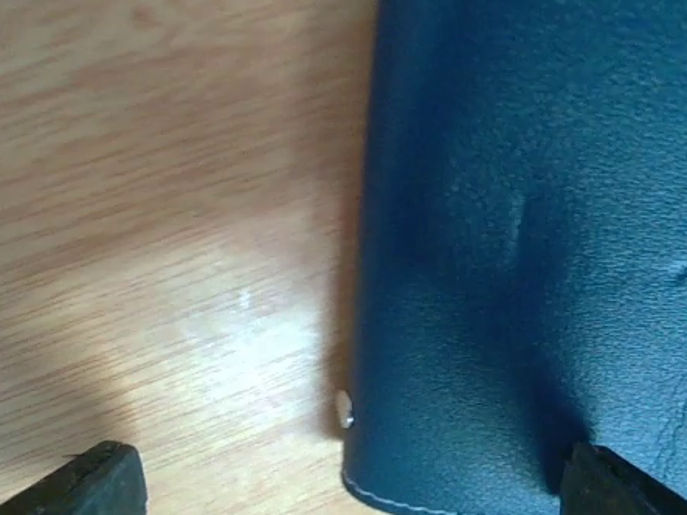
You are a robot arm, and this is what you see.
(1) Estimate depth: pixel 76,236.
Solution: 8 centimeters
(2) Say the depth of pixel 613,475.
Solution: 8 centimeters
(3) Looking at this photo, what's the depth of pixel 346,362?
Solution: 11 centimeters
